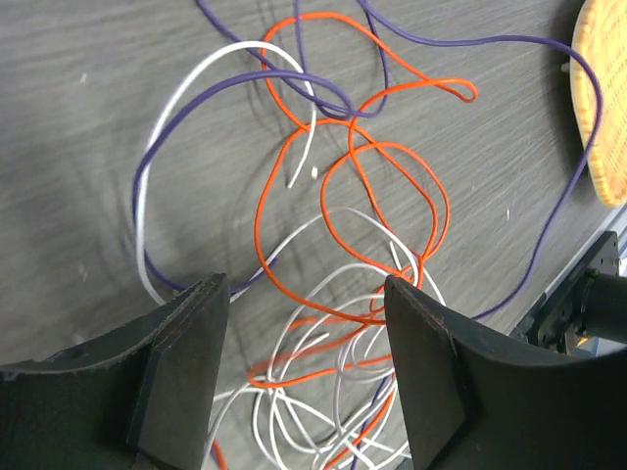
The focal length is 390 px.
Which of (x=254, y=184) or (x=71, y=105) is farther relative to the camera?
(x=254, y=184)

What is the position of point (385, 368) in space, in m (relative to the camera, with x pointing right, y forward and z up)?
(0.041, 0.221, -0.076)

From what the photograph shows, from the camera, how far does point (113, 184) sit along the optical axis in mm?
129

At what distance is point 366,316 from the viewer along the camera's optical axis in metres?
0.206

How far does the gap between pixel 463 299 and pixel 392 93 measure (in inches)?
5.80

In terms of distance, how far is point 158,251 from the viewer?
139 millimetres

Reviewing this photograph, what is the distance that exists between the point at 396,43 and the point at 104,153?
15.6cm

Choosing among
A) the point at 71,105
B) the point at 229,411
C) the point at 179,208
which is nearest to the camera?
the point at 71,105

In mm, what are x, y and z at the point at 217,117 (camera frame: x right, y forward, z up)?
(-38, 148, 46)

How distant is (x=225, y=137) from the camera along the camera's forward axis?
151 mm

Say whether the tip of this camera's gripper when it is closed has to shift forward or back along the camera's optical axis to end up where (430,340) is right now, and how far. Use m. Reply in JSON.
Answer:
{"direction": "back", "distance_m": 0.056}

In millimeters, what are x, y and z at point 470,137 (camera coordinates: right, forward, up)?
(103, 252, 66)

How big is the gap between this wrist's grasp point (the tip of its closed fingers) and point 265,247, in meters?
0.028

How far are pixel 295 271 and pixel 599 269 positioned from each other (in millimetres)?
368

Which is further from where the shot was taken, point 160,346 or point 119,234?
point 119,234

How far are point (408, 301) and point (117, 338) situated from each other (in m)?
0.078

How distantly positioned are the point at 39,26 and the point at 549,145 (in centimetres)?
35.0

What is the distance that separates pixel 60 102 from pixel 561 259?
0.402m

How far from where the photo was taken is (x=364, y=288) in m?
0.205

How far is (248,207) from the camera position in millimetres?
160

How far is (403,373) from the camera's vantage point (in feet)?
0.393

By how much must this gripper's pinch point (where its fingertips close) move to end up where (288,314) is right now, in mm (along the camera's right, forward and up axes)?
(-9, 28, -18)

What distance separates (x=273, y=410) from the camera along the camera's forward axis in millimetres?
175

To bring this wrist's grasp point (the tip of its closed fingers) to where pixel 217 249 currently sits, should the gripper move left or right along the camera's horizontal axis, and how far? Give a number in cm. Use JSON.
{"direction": "left", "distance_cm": 3.5}

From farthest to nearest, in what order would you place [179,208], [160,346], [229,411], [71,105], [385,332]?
[385,332] > [229,411] > [179,208] > [71,105] > [160,346]

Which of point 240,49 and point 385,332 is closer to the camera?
point 240,49

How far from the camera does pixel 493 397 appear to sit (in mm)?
62
